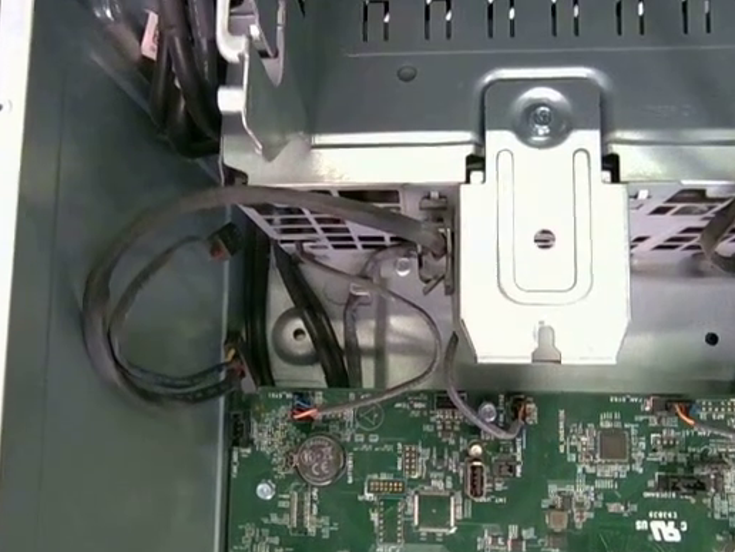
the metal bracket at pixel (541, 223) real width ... 4.8 cm
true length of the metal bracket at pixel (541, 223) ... 8.2 cm
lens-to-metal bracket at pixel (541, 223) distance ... 16.2 cm
